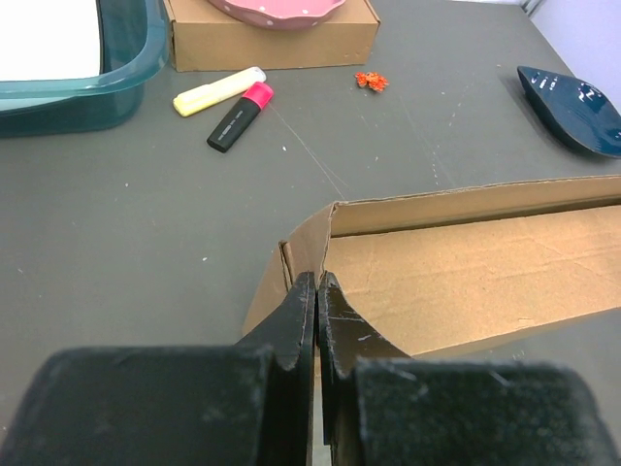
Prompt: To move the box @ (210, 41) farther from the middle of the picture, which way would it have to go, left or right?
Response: left

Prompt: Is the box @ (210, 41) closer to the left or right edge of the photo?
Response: left

